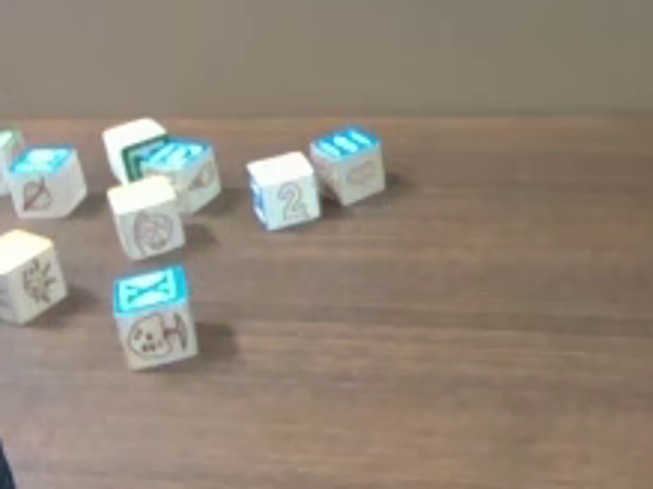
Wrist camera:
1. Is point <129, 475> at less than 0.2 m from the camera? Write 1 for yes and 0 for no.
0
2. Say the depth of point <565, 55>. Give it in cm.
60.3 cm.
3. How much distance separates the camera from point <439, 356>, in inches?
16.5 in.
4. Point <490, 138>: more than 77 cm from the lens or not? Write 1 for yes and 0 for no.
0
